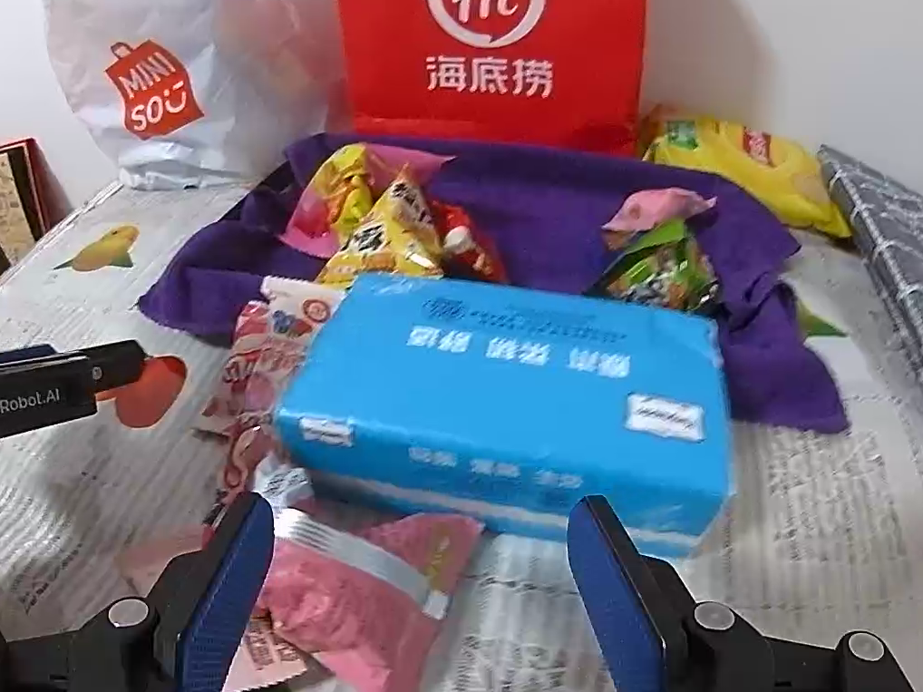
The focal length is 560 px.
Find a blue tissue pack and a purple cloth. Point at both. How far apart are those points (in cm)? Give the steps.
Blue tissue pack: at (510, 406), depth ≈ 17.9 cm
Purple cloth: at (547, 189), depth ≈ 39.9 cm
Gap across the image ≈ 15.8 cm
Depth gap = 39.9 − 17.9 = 22.0 cm
Straight-line distance = √(gap across the image² + depth gap²) = √(15.8² + 22.0²) = 27.1 cm
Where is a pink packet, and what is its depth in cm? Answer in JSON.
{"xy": [356, 588], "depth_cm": 15.4}
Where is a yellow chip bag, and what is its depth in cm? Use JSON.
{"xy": [746, 170], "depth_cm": 36.5}
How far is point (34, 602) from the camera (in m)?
0.180
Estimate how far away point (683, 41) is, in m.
0.393
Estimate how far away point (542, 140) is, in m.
0.388
